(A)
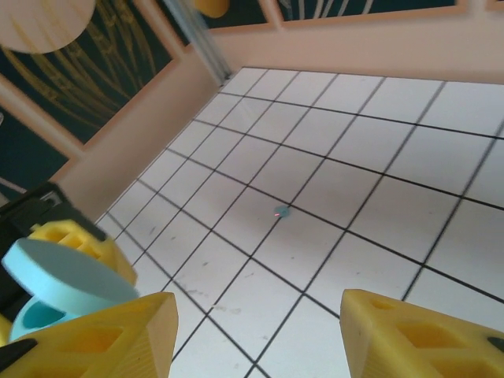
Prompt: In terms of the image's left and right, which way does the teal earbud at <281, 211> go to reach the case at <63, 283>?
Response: Left

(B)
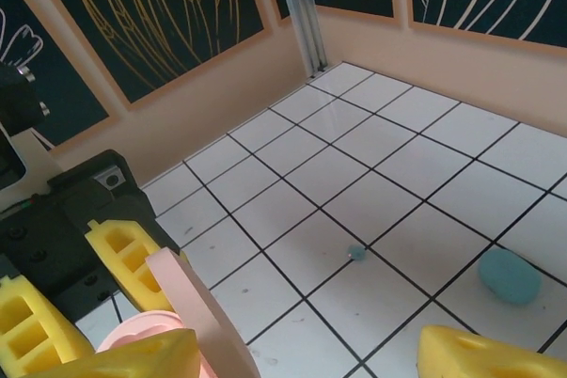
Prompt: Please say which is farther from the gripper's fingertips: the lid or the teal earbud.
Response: The teal earbud

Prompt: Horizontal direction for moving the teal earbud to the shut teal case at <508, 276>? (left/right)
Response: Right

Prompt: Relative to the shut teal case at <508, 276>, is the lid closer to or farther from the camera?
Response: Closer

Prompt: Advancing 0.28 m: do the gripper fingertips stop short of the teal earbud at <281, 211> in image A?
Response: Yes

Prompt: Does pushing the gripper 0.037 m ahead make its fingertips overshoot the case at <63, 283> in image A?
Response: Yes

